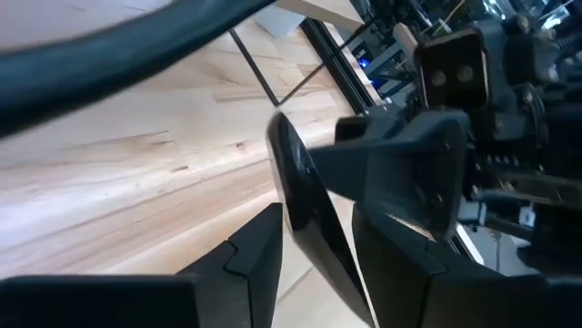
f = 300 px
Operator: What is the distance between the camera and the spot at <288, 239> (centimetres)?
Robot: 29.8 cm
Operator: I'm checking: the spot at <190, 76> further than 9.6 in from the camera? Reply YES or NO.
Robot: YES
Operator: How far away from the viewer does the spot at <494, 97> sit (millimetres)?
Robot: 151 mm
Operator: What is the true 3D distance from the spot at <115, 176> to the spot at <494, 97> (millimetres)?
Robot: 245 mm
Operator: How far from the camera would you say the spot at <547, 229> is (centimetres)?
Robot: 11.7 cm
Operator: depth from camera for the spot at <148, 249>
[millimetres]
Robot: 204 mm
